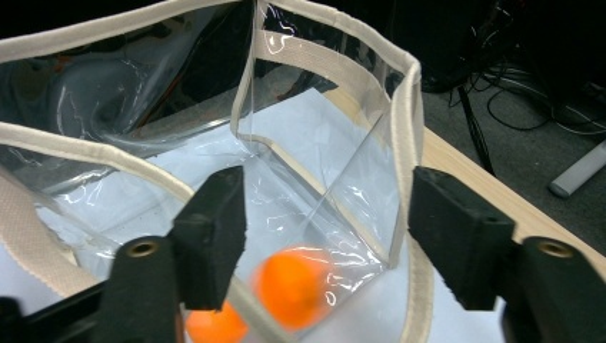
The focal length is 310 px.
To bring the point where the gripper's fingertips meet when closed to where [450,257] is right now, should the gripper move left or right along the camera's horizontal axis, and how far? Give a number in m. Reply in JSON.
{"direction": "right", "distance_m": 0.029}

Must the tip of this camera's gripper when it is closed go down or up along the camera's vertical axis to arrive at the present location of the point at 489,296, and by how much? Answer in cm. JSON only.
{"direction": "down", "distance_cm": 2.4}

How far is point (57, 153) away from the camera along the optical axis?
14.2 cm

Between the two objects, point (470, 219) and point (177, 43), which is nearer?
point (470, 219)

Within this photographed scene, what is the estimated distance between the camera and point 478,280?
73mm

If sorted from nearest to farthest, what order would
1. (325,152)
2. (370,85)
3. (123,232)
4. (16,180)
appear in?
(16,180), (370,85), (123,232), (325,152)

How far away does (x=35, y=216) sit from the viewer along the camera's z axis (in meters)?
0.173

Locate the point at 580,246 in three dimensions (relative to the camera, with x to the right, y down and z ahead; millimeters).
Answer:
(307, 83, 340)

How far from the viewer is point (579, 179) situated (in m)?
1.142

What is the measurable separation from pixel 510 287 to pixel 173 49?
255 millimetres

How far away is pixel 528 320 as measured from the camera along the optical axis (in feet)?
0.206

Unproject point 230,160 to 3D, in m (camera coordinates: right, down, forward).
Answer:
(-0.087, -0.012, 0.379)

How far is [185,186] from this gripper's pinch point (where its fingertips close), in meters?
0.064

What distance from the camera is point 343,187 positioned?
0.354 metres

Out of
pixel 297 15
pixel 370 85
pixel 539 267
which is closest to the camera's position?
pixel 539 267

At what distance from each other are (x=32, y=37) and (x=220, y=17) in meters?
0.127

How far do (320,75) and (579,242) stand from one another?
340 millimetres

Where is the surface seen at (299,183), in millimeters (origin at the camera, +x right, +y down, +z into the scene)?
(-4, 15, 361)

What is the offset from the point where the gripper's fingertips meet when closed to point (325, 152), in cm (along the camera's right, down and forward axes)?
(2.0, -3.0, 27.9)

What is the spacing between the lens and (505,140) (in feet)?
4.307

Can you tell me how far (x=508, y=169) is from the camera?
3.985 ft

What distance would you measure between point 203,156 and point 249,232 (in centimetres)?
12.1

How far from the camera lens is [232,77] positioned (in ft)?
0.998

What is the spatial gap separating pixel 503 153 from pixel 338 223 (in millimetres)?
1232

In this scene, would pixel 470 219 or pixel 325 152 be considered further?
pixel 325 152

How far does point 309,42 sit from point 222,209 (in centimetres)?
23.5

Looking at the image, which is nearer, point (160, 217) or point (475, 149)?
point (160, 217)
